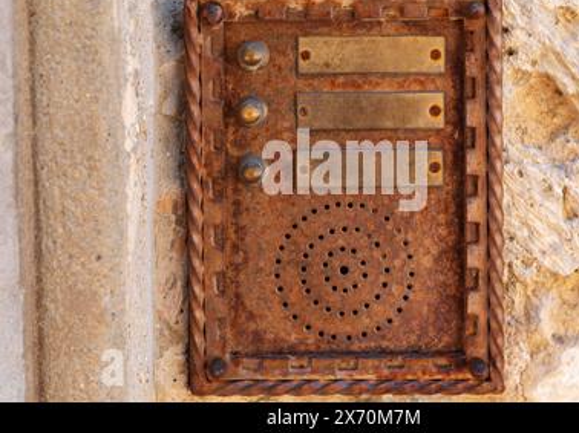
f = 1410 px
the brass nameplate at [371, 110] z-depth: 62.2 cm.
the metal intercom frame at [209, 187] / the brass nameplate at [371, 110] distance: 7.9 cm.
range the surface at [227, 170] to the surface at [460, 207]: 10.5 cm.
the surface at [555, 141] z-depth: 63.0 cm.
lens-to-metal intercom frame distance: 62.0 cm.
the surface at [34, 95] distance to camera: 58.1 cm.
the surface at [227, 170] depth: 62.4 cm.
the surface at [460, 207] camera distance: 62.7 cm.
